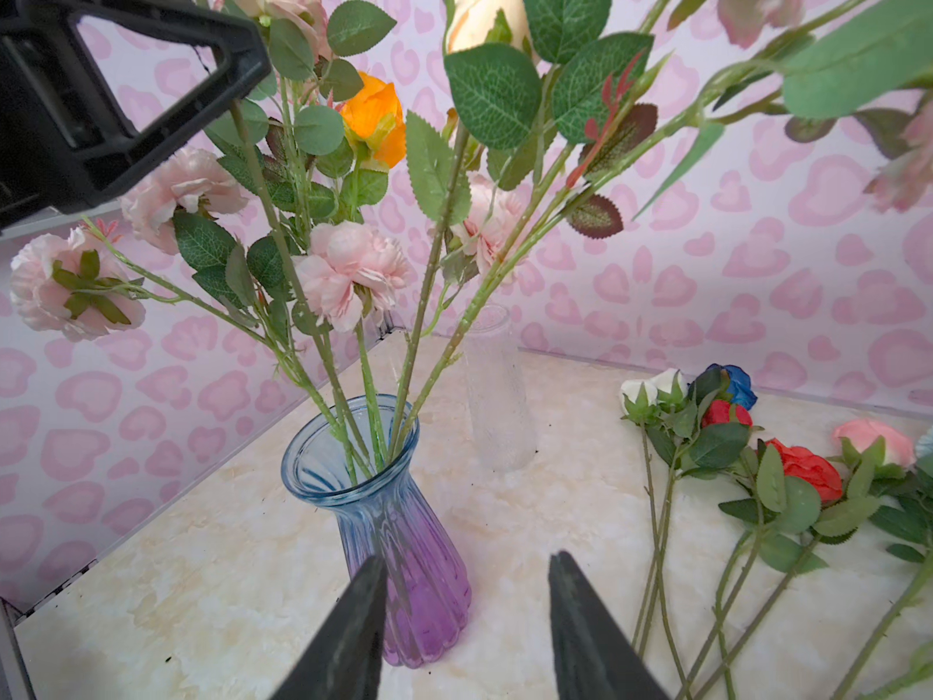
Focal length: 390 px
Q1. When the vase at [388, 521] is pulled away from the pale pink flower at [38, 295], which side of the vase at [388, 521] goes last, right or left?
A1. left

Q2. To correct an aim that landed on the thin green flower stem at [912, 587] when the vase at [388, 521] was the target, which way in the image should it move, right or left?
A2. left

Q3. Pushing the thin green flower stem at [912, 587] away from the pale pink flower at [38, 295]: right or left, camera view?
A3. right

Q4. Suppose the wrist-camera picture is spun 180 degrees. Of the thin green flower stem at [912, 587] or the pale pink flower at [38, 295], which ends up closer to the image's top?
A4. the thin green flower stem

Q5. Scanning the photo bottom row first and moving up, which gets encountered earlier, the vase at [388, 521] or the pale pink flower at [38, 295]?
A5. the vase

